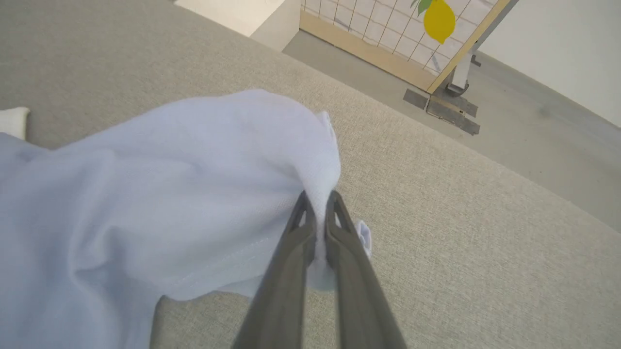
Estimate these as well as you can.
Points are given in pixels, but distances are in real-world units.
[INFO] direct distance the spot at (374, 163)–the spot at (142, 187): 18.3 cm
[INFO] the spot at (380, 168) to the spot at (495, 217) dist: 11.9 cm
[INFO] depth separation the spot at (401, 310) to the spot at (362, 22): 47.5 cm
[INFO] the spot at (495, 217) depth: 22.3 cm
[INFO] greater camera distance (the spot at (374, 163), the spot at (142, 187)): the spot at (374, 163)
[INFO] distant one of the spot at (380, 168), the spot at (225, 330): the spot at (380, 168)
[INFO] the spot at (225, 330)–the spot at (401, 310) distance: 12.5 cm
